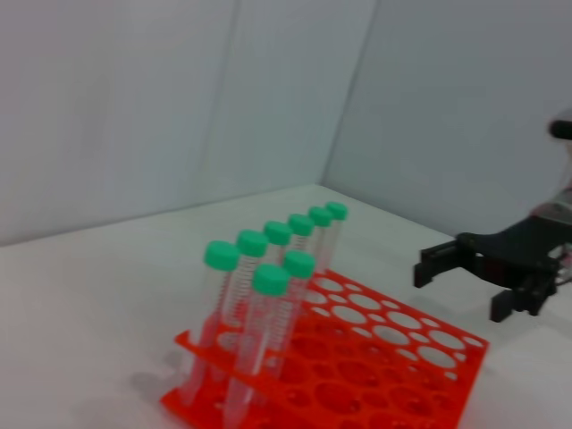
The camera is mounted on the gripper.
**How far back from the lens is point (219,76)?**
About 0.669 m from the camera.

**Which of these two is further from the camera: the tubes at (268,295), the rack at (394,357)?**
My answer is the rack.

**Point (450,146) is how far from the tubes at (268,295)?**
I'd say 0.691 m.

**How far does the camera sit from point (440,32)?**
About 0.894 m from the camera.

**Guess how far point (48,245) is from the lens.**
The camera is 0.526 m from point (48,245).

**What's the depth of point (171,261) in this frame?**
Point (171,261) sits about 0.562 m away.

